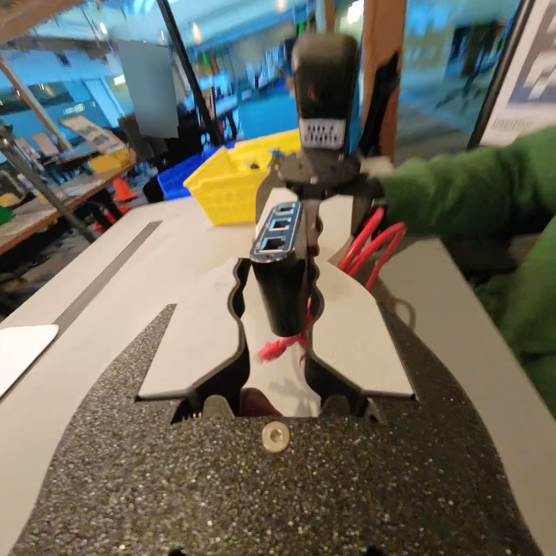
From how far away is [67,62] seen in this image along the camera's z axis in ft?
15.74

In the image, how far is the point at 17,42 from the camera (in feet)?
14.44

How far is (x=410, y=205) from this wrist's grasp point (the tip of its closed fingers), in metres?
0.24

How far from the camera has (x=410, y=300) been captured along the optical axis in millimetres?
260

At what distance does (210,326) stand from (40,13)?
753.7cm

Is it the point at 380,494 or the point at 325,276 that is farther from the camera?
the point at 325,276

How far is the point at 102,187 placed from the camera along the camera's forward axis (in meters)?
1.80

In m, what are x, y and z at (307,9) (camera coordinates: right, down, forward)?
(0.568, -5.087, 4.423)

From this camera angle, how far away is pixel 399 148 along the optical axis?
2789 mm

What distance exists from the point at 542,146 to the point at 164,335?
0.41m

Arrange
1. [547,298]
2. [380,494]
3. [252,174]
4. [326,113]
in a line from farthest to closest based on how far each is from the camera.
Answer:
[252,174]
[547,298]
[326,113]
[380,494]

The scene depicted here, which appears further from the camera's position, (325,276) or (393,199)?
(393,199)

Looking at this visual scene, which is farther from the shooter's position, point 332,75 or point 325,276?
point 332,75

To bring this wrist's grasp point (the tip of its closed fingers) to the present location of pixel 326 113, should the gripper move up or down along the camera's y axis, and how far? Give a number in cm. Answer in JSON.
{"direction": "up", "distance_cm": 12.2}

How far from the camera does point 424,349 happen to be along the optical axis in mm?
73

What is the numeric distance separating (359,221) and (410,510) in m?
0.17

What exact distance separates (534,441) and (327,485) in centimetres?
21.3

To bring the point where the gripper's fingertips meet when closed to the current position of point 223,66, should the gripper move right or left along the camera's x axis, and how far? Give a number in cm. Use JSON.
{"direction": "left", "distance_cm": 115.9}

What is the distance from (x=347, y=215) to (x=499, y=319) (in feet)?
0.70

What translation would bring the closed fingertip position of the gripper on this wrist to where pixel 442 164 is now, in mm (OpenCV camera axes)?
(207, -132, 150)

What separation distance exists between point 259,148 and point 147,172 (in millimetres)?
5548

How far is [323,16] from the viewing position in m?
3.83

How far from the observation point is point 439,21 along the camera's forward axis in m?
3.21

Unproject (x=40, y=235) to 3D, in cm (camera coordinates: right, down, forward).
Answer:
(-153.2, -27.5, 150.2)

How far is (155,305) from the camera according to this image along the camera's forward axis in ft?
1.20

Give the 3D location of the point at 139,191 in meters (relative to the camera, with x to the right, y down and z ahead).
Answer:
(-2.538, -1.586, 4.281)

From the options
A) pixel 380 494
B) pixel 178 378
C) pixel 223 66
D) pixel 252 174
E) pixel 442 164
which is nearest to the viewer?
pixel 380 494
